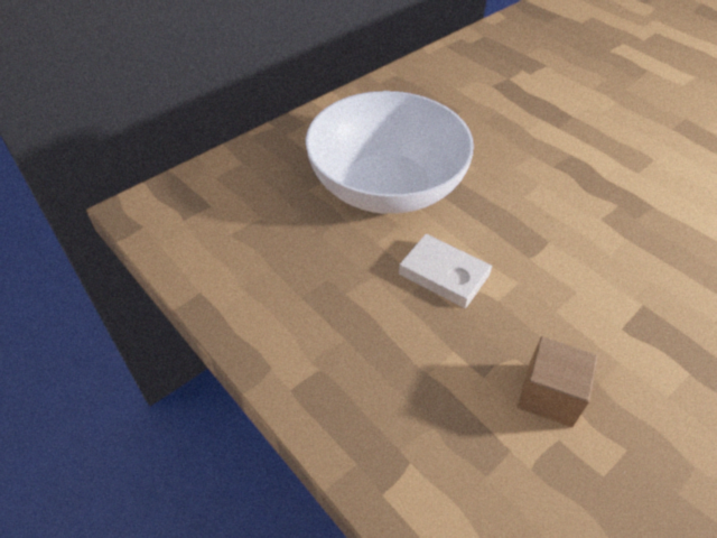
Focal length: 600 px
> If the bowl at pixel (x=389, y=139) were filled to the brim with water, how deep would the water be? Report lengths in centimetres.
4.9
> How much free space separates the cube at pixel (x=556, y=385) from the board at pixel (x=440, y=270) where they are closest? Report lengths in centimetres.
6.7
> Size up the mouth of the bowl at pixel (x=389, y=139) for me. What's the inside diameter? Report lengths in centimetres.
14.6
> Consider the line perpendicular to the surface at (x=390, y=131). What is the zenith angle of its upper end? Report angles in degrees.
46
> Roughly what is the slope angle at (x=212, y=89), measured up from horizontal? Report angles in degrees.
90
